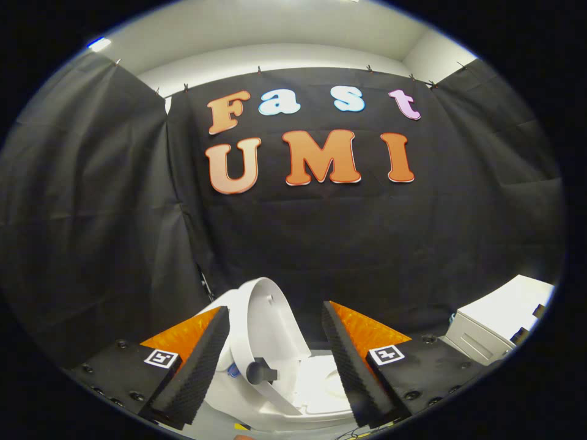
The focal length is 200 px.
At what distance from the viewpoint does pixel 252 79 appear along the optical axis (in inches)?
37.96

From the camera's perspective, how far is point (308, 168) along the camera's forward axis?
3.234 feet

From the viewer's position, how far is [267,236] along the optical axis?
1016 millimetres

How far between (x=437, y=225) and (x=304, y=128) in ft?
3.209

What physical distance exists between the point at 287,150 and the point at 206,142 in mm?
479

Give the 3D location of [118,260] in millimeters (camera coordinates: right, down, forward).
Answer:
(-805, 208, 648)

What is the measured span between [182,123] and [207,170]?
17.48 inches

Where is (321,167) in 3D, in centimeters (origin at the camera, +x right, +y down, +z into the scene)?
(14.3, -30.7, 97.8)

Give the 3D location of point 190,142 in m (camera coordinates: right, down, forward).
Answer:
(-0.612, -0.549, 1.018)

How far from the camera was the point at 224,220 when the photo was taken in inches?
40.47

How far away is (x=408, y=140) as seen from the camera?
0.945m

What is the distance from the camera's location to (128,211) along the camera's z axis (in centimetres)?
74.0

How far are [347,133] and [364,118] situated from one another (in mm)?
173

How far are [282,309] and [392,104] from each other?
1.363m

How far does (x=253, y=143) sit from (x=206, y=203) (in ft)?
1.507

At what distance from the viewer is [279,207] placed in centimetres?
100.2

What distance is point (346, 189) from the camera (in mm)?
978

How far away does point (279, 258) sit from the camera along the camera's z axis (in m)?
1.021
